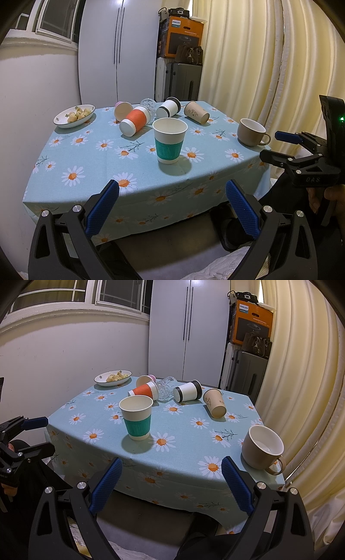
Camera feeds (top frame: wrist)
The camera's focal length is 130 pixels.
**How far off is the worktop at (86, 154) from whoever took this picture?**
0.303 m

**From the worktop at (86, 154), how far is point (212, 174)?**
0.331 m

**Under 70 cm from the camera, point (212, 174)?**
yep

